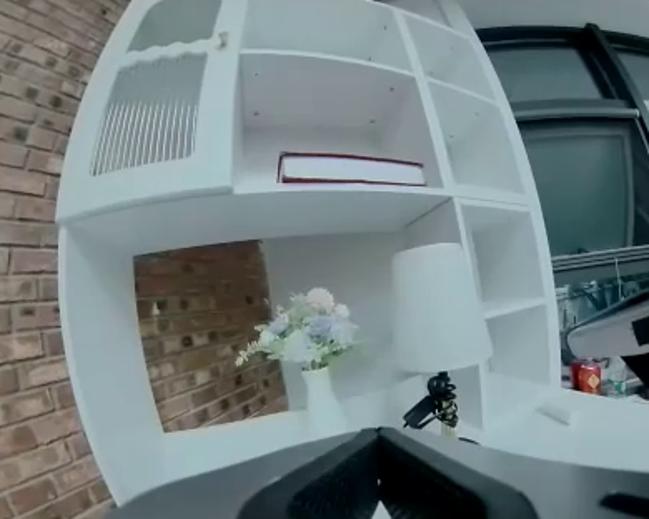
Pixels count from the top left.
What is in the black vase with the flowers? The vase is white, not black.
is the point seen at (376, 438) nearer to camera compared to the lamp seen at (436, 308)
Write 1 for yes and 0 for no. 1
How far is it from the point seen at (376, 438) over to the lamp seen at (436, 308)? 25.0 centimetres
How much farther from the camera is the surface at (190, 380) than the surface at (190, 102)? 30.4 centimetres
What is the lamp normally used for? It is used to light up a space.
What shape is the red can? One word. Cylindrical
